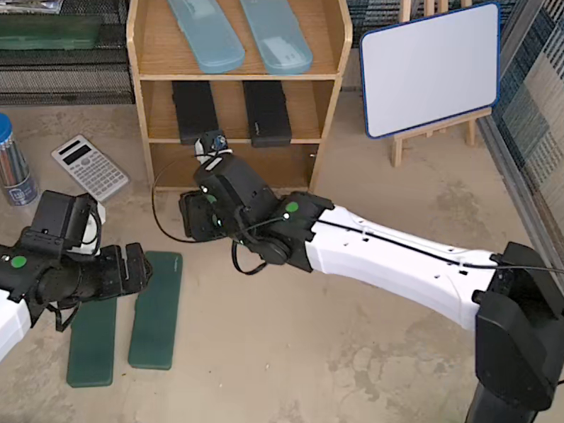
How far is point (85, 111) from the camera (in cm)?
123.2
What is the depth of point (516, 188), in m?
1.107
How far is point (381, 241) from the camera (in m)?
0.546
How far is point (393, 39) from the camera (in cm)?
98.3
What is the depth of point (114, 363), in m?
0.863
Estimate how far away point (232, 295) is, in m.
0.935
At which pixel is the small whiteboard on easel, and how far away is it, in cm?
(417, 74), 100.5 cm
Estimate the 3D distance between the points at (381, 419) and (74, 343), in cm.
48.9
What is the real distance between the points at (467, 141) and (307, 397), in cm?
64.2
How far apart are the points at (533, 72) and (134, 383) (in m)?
0.968
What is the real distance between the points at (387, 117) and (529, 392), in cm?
63.1
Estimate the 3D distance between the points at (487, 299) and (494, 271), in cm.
3.3
